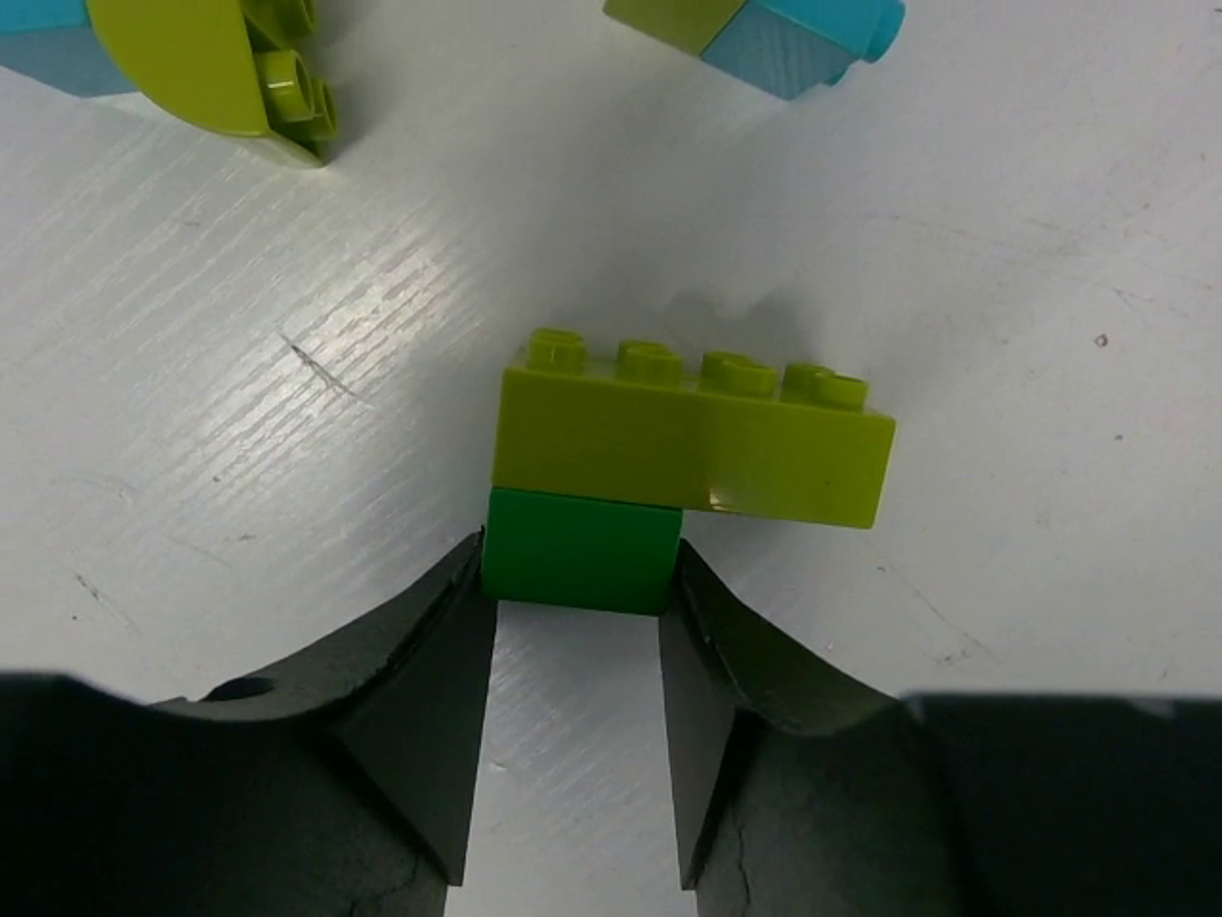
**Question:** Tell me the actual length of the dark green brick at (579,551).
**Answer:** approximately 31 mm

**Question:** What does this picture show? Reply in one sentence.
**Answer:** Two black gripper fingers hold a dark green toy brick joined to a longer yellow-green one above a scratched pale surface, with more yellow-green and blue bricks at the top edge.

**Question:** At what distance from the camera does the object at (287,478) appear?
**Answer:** approximately 145 mm

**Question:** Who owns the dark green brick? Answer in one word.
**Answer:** Unknown

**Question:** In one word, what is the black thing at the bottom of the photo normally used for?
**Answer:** Gripping

